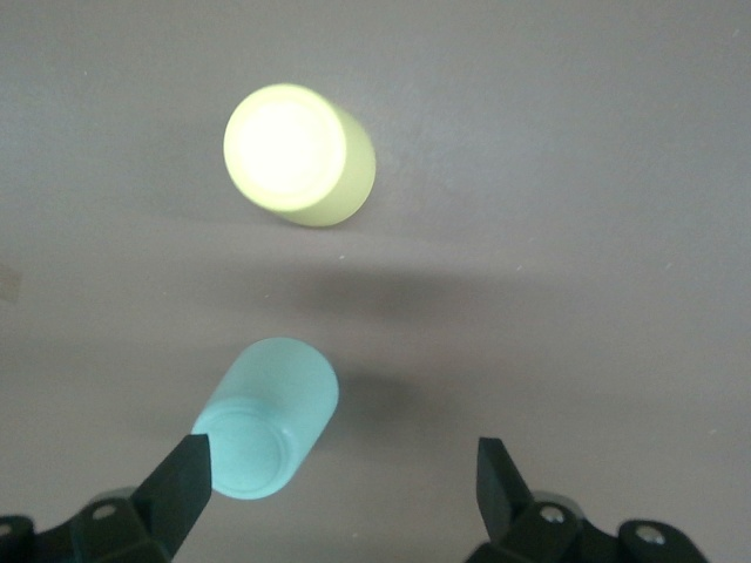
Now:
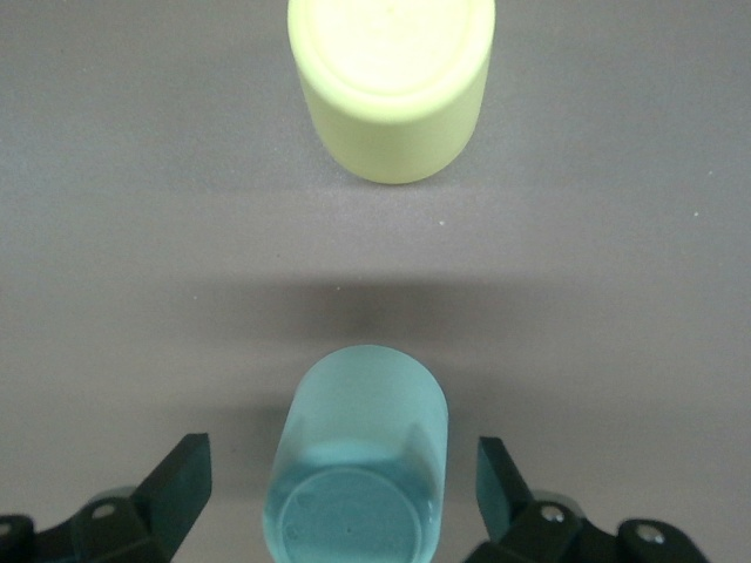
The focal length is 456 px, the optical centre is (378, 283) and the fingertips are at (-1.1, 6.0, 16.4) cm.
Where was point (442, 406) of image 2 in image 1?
[333, 385]
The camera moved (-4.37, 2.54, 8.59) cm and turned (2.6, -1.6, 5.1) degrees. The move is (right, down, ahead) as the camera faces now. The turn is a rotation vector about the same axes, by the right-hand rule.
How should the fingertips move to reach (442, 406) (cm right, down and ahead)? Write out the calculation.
In image 1: (333, 385)
Lens distortion: small
Without the rotation = (333, 385) rotated by (-2.6, 1.6, -5.1) degrees = (356, 410)
Shift in x = 356 - 442 = -86 px
Pixels from centre = 356 - 378 = -22 px
Depth = (focal length × move right - pixels from centre × move ahead) / shift = (456 × (-4.37) - (-22) × 8.59) / (-86) = (-1992.72 - (-188.98)) / (-86) = -1803.74 / (-86) = 21.0 cm
Right of the camera = (x - centre x) × depth / focal length = (442 - 378) × 21.0 / 456 = 2.9 cm
Down from the camera = (y - centre y) × depth / focal length = (406 - 283) × 21.0 / 456 = 5.7 cm
Offset = (right, down, depth) - fingertips = (2.9, 5.7, 21.0) - (-1.1, 6.0, 16.4) = (4.0, -0.3, 4.6) cm
Between the fingers? no
